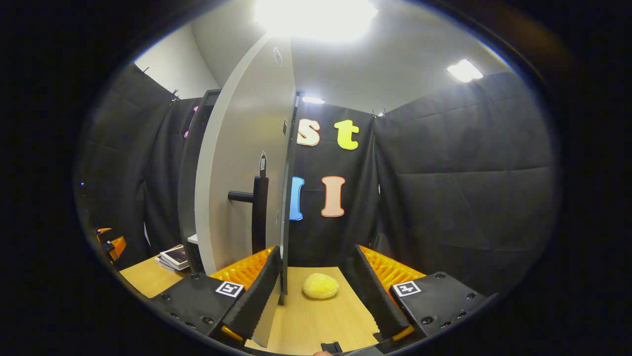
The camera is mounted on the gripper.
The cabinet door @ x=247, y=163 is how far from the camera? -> 16.6 centimeters
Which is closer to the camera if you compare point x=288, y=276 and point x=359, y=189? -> Point x=288, y=276
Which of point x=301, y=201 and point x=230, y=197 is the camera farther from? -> Point x=301, y=201
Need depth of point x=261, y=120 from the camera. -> 19.3 centimeters
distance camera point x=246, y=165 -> 16.5 centimeters
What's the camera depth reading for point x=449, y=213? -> 44.4 centimeters
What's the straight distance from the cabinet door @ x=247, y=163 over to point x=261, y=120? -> 7.5 centimeters
